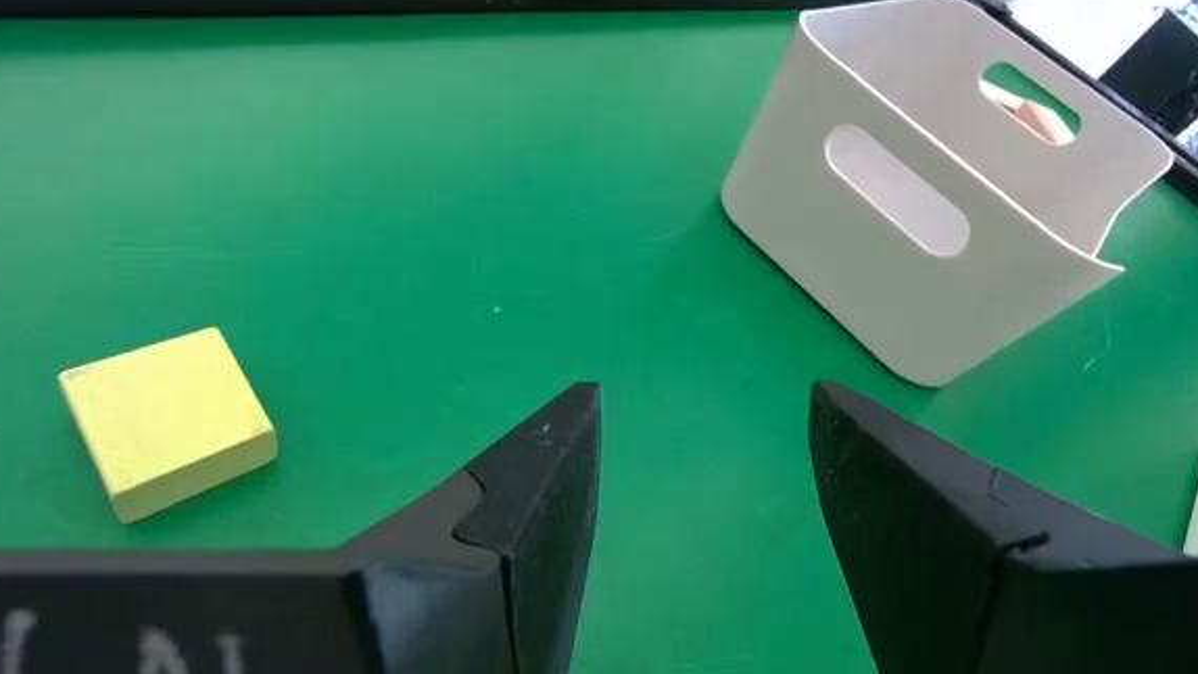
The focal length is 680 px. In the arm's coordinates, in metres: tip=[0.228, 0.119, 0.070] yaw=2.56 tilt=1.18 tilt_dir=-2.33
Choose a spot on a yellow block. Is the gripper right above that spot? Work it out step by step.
Yellow block: pixel (168, 420)
Going straight down, the gripper lands at: (556, 602)
Offset right in the image ≈ -0.090 m
Offset up in the image ≈ 0.016 m
Image right, in the arm's axes = (cos(yaw), sin(yaw)) = (cos(2.56), sin(2.56)) = (-0.836, 0.549)
Image up, in the arm's axes = (-sin(yaw), cos(yaw)) = (-0.549, -0.836)
Move = offset right × image right + offset up × image up = -0.090 × (-0.836, 0.549) + 0.016 × (-0.549, -0.836) = (0.066, -0.063) m
Goal = tip + move = (0.228, 0.119) + (0.066, -0.063) = (0.294, 0.056) m
Length of the move = √(0.066² + (-0.063)²) = 0.091 m
Lined up (within 0.02 m)? 0.091 ≥ 0.02, so no
